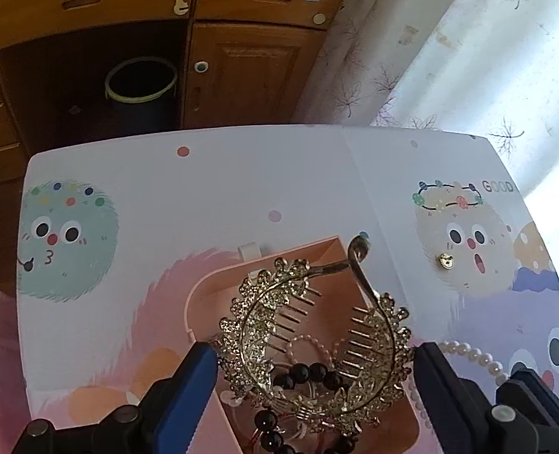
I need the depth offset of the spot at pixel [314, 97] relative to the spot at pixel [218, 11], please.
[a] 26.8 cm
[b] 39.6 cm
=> a
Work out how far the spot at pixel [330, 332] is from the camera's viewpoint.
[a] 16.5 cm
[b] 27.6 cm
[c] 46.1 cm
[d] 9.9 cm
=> b
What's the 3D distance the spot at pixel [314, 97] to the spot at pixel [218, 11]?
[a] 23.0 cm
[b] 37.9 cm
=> b
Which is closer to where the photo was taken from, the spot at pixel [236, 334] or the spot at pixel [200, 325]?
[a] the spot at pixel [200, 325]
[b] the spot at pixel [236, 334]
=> b
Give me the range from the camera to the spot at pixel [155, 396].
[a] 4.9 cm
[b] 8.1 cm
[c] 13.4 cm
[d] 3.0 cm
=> b
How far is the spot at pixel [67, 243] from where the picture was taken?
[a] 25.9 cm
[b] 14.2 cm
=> a
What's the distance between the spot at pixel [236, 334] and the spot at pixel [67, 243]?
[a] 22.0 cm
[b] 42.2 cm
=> a
